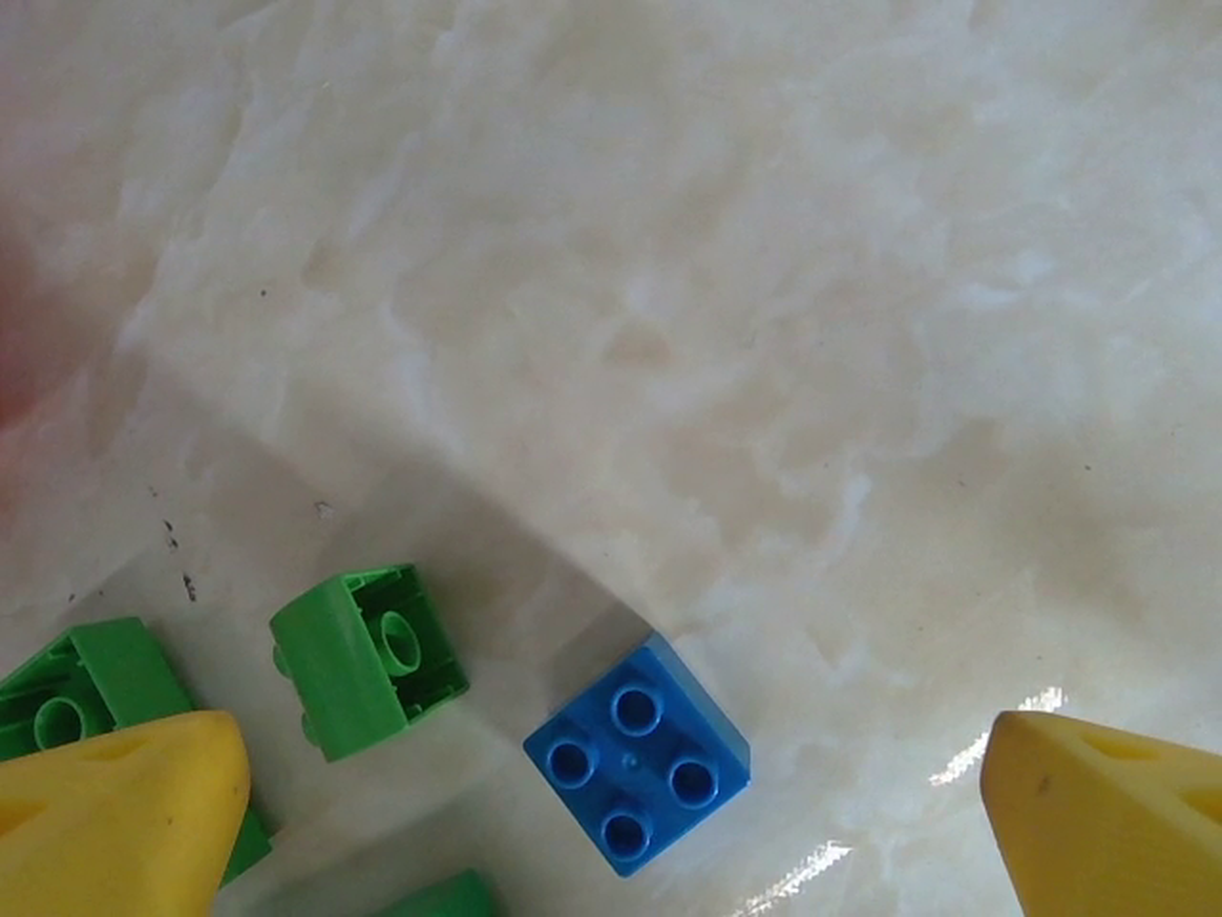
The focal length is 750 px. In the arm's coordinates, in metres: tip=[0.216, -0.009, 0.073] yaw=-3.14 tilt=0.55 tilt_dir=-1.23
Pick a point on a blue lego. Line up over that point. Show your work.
Blue lego: pixel (636, 751)
Where the gripper would land: (665, 673)
Offset right in the picture ≈ -0.005 m
Offset up in the picture ≈ -0.014 m
Picture right, in the arm's axes = (cos(yaw), sin(yaw)) = (cos(-3.14), sin(-3.14)) = (-1.000, -0.002)
Picture up, in the arm's axes = (-sin(yaw), cos(yaw)) = (0.002, -1.000)
Move = offset right * picture right + offset up * picture up = -0.005 * (-1.000, -0.002) + (-0.014) * (0.002, -1.000) = (0.005, 0.014) m
Goal = tip + move = (0.216, -0.009) + (0.005, 0.014) = (0.221, 0.005) m
Length of the move = sqrt(0.005^2 + 0.014^2) = 0.015 m
Already lined up (within 0.02 m)? 0.015 < 0.02, so yes
